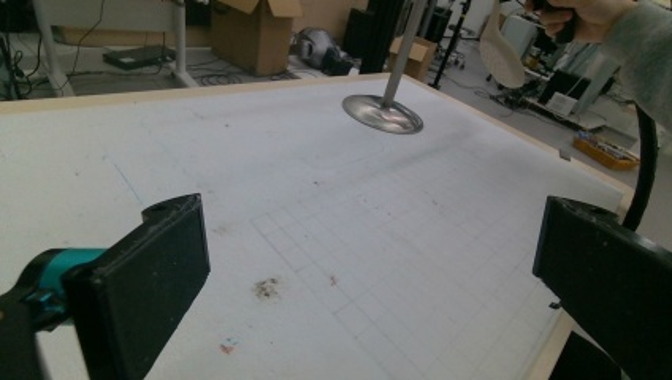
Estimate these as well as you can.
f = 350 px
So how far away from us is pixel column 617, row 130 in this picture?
From where the picture was taken, pixel column 617, row 130 is about 11.0 ft away.
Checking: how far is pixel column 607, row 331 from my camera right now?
The scene depth at pixel column 607, row 331 is 0.2 ft.
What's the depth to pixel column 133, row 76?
In camera coordinates, pixel column 133, row 76 has a depth of 6.2 ft.
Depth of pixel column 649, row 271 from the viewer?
The camera is separated from pixel column 649, row 271 by 0.2 ft.
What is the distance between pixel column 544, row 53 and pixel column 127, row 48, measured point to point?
A string stretched from pixel column 544, row 53 to pixel column 127, row 48 would measure 12.5 ft.
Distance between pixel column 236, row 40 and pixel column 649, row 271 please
In the real scene, pixel column 236, row 40 and pixel column 649, row 271 are separated by 8.4 ft, point to point.
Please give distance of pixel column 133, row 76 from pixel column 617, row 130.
The straight-line distance between pixel column 133, row 76 and pixel column 617, row 130 is 13.6 ft.
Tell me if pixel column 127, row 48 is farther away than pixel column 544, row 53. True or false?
False.
